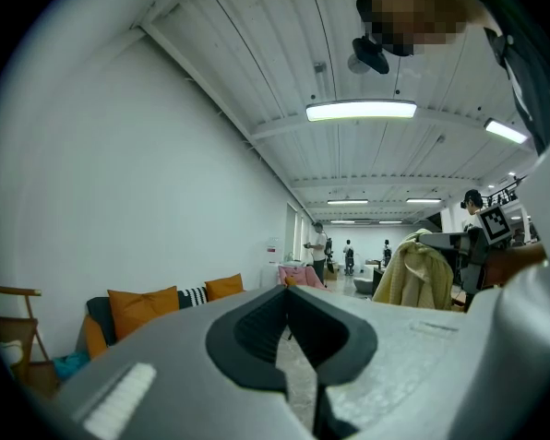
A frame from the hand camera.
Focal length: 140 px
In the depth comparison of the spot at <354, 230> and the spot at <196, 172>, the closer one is the spot at <196, 172>.
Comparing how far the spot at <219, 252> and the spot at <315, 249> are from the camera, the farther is the spot at <315, 249>.
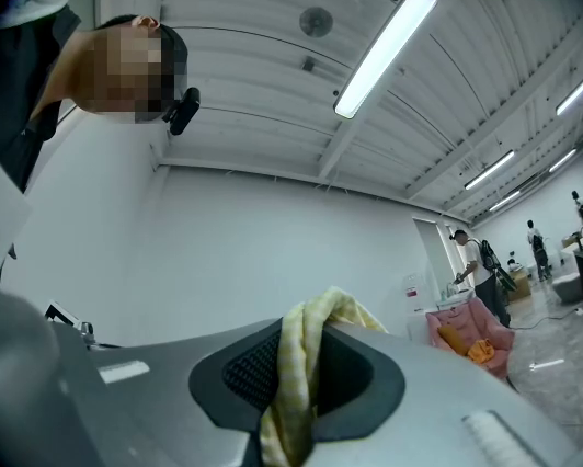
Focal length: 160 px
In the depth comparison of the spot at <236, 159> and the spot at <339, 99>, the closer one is the spot at <339, 99>.
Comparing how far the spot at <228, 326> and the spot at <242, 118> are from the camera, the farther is the spot at <242, 118>.
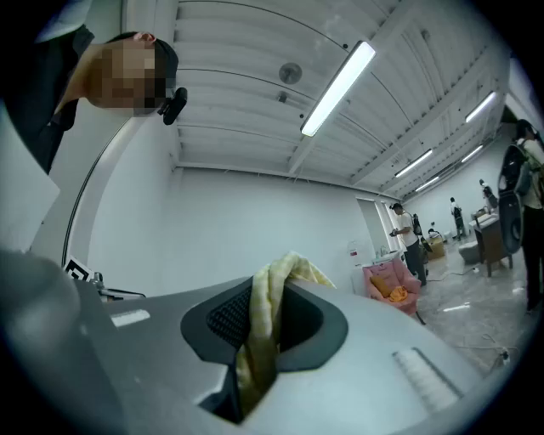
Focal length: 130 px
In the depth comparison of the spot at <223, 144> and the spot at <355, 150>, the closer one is the spot at <223, 144>.
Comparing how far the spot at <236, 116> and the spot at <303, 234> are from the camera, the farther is the spot at <303, 234>.
